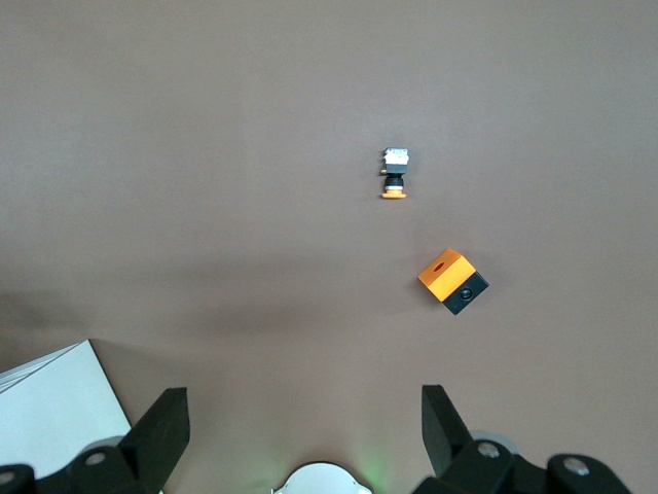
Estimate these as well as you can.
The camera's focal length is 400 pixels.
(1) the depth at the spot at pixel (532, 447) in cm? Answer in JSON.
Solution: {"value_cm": 73.0}
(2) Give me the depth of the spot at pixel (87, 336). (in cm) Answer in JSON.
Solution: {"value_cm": 69.5}
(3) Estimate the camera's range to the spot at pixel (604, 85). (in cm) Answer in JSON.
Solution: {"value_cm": 62.5}
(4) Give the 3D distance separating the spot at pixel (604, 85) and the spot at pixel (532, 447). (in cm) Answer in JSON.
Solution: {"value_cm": 63.7}
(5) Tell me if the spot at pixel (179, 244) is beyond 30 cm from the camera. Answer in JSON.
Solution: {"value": true}
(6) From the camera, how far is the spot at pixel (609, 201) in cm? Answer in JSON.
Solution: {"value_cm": 65.5}
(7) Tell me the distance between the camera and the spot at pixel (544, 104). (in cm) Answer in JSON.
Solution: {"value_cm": 63.0}
